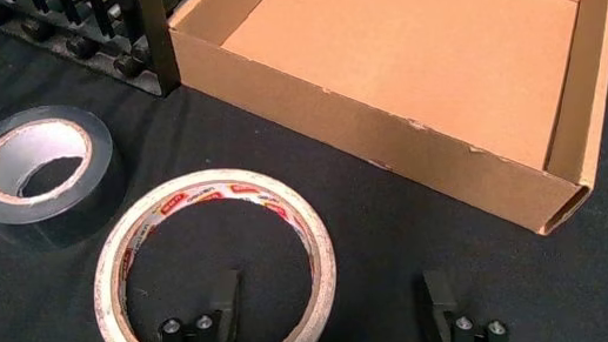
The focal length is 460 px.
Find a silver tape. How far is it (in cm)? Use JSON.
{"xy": [59, 216], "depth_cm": 17.3}
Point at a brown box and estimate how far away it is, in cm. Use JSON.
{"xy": [425, 34], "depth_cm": 28.4}
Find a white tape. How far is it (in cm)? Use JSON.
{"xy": [189, 189], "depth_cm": 20.3}
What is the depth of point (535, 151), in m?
0.234
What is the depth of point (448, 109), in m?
0.247
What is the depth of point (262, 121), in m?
0.238
